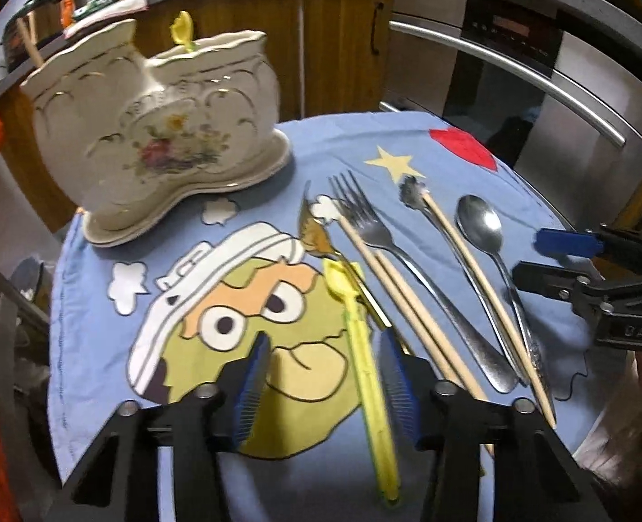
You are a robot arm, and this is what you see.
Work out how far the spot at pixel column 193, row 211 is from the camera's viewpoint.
19.6cm

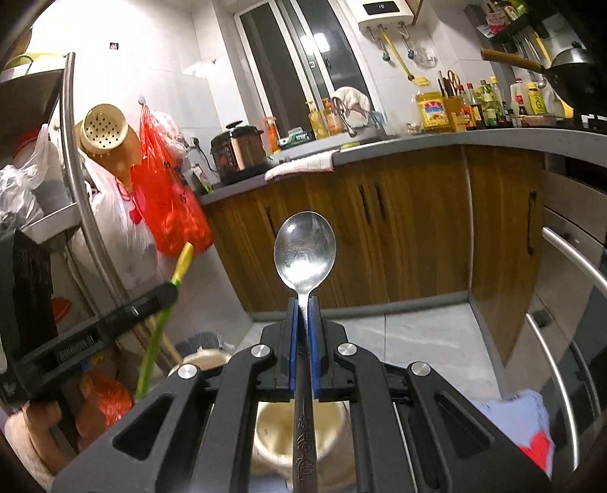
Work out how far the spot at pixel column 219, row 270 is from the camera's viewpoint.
118.7cm

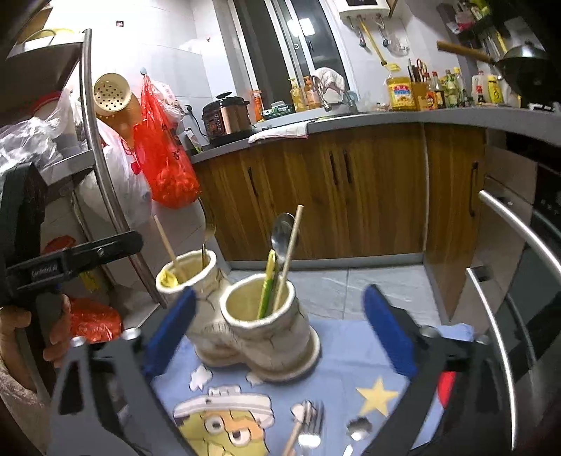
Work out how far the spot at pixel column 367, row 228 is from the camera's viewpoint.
100.7cm

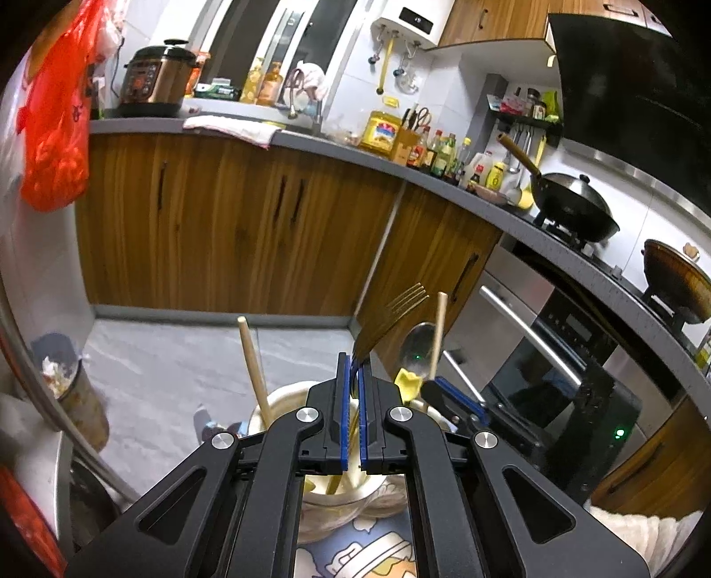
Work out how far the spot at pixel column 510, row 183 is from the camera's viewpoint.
110.3cm

